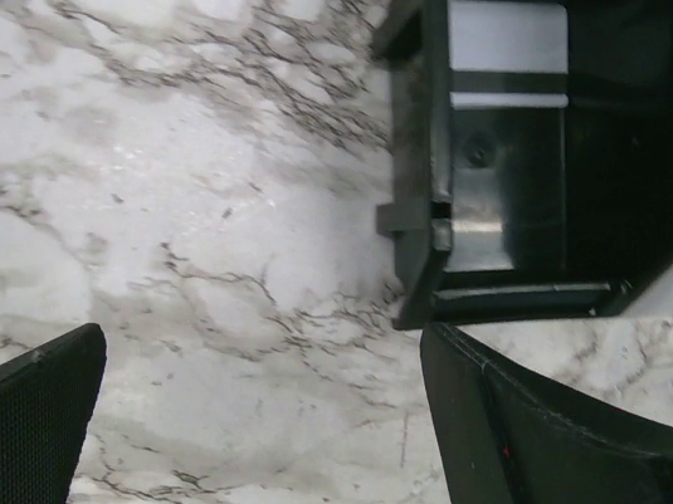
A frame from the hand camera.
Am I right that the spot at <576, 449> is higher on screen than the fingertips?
No.
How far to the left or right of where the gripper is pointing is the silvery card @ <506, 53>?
0.125 metres right.
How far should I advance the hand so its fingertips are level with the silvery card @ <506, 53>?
Around 0.191 metres.
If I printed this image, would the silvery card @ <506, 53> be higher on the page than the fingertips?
Yes.
